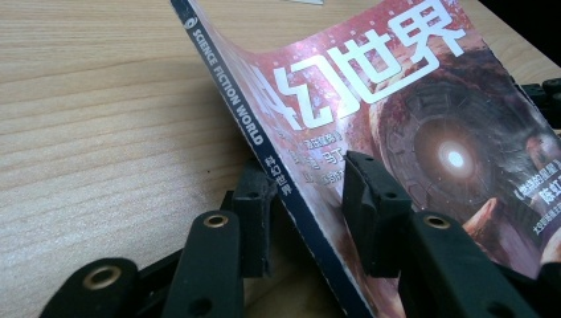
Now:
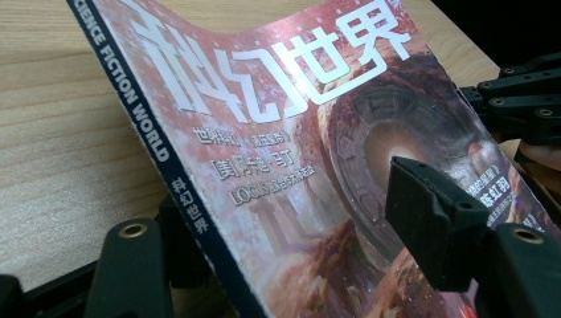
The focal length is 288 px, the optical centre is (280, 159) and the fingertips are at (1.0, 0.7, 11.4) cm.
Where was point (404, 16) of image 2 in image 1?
[458, 12]
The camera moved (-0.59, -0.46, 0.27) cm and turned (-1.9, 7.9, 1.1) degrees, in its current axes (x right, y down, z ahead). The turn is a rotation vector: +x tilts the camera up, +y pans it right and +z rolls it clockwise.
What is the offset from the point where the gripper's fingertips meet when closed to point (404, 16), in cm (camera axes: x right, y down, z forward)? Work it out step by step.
Same point in image 1: (458, 12)
Lens distortion: small
Corrected for the turn = (458, 12) rotated by (1.9, -7.9, -1.1) degrees = (407, 8)
Shift in y = 8 - 16 = -8 px, too small to triangulate
Estimated depth ≈ 17.4 cm
Right of the camera = (x - centre x) × depth / focal length = (404 - 280) × 17.4 / 288 = 7.5 cm
Down from the camera = (y - centre y) × depth / focal length = (16 - 159) × 17.4 / 288 = -8.6 cm
From the fingertips = (right, down, depth) - fingertips = (7.5, -8.6, 17.4) - (1.0, 0.7, 11.4) = (6.5, -9.3, 6.0) cm
Would closing now pinch that exact spot? no
